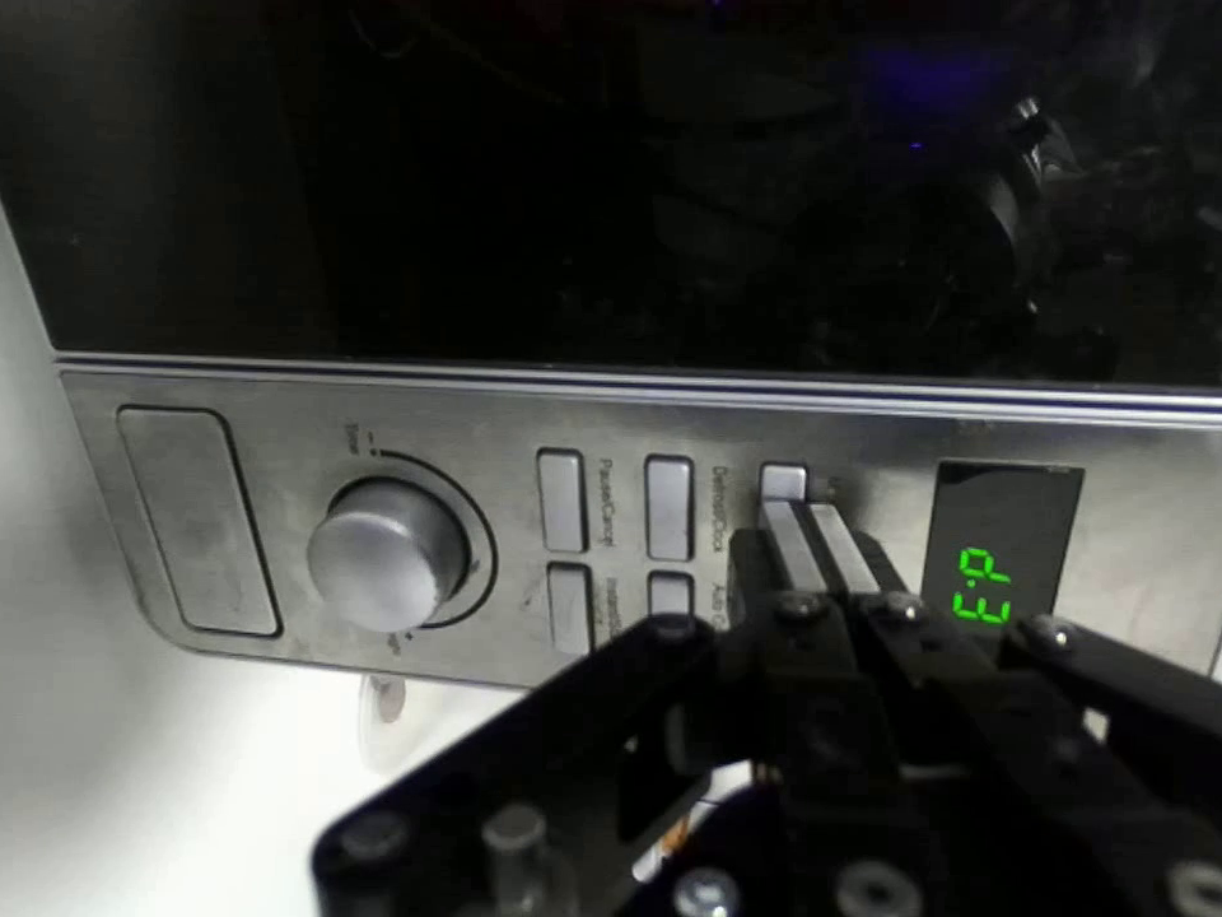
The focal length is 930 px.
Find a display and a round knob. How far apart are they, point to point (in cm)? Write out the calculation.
Display: at (1003, 517), depth ≈ 16.6 cm
Round knob: at (387, 557), depth ≈ 18.8 cm
Offset across the image ≈ 11.6 cm
Depth offset = 18.8 − 16.6 = 2.2 cm
Distance = √(offset across the image² + depth offset²) = √(11.6² + 2.2²) = 11.8 cm
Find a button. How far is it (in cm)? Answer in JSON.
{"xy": [783, 483], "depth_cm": 17.3}
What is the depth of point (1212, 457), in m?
0.154
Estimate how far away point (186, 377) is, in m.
0.192
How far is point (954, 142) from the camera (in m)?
0.142
